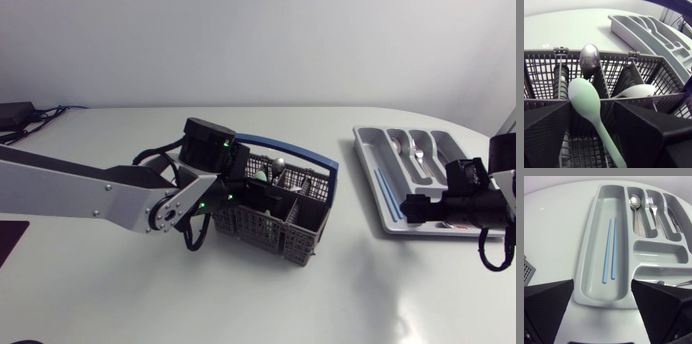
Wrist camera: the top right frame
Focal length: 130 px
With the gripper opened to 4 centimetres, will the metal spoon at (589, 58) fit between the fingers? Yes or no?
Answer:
yes
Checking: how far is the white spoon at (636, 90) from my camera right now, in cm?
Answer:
approx. 15.0 centimetres
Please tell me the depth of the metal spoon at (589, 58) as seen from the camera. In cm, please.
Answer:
approx. 16.4 centimetres
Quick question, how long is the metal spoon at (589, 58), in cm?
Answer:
approx. 4.5 centimetres
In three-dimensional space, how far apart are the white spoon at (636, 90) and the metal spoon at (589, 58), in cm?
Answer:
approx. 6.9 centimetres
